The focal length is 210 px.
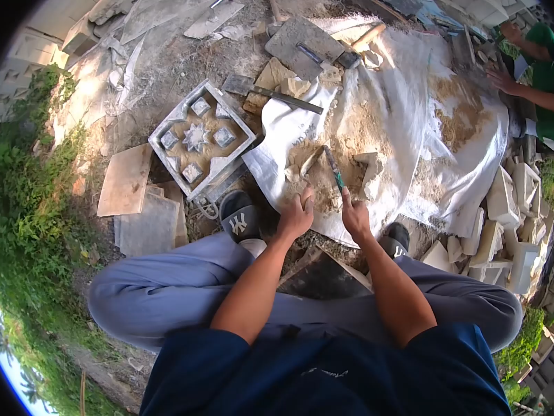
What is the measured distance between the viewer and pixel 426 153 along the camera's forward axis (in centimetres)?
55.9

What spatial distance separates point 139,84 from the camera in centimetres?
61.0

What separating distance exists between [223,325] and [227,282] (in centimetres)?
16.1

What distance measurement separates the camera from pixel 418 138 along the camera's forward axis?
527mm

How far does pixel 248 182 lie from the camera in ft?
2.06

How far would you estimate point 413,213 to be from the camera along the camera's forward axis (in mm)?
588

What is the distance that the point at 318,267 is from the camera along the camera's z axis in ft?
1.69

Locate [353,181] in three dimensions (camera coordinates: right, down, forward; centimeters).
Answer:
(21.9, -7.8, 58.4)

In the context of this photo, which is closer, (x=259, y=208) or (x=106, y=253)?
(x=259, y=208)

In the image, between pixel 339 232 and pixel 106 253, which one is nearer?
pixel 339 232

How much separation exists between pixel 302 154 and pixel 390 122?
309mm

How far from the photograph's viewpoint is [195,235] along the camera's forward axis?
67.1cm

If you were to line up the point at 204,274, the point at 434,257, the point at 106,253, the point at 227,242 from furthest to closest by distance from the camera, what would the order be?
the point at 106,253 → the point at 434,257 → the point at 227,242 → the point at 204,274

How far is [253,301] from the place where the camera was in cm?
33.6

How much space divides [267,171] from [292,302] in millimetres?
320

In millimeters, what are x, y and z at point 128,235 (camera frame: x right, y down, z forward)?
(-526, 91, 616)

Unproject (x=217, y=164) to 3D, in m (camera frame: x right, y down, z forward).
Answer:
(-0.145, -0.105, 0.494)

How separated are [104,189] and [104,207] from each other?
0.273 feet

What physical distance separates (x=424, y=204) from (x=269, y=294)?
567 millimetres

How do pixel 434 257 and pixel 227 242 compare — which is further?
pixel 434 257

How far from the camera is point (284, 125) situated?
0.55m

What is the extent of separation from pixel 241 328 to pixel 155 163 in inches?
23.94

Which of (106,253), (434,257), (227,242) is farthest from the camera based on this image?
(106,253)
